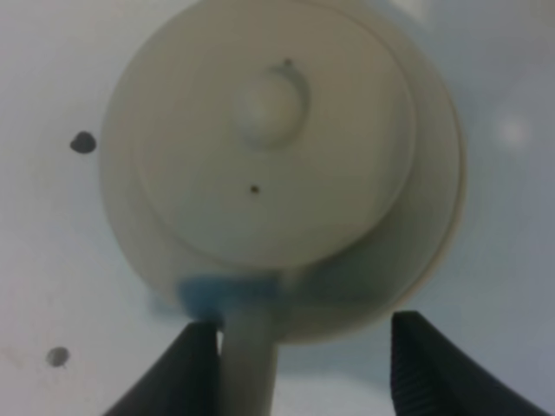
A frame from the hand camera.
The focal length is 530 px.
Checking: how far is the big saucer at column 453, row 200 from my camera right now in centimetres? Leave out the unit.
17.3
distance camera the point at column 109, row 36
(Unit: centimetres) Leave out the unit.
18.7
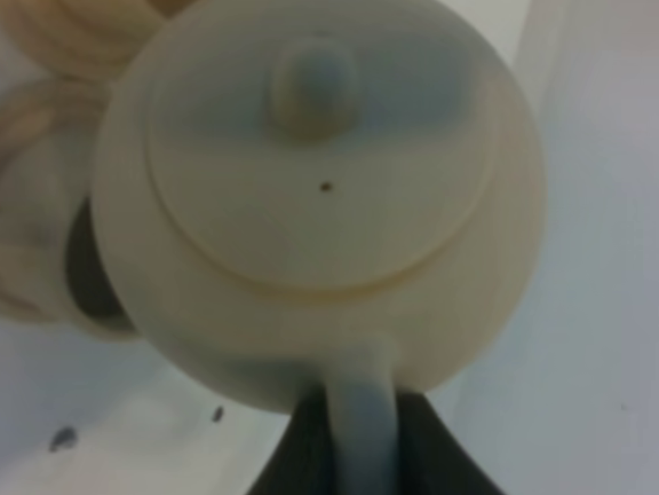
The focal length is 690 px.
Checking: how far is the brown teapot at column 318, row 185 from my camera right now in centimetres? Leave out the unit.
11.6
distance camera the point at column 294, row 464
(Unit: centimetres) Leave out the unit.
9.3
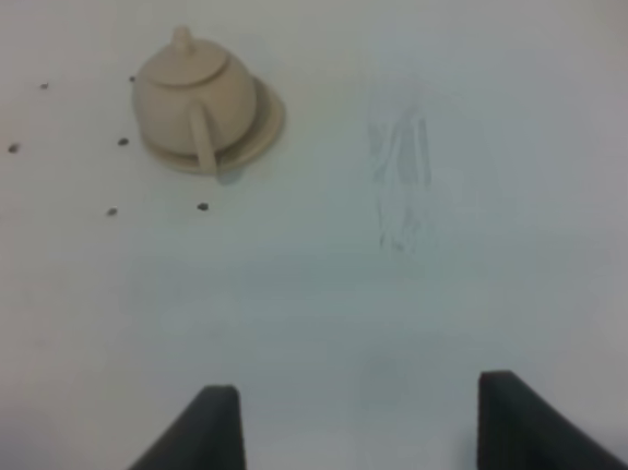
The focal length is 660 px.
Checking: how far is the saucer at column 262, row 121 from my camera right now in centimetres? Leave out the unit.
51.0
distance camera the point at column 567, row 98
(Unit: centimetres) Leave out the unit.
50.7
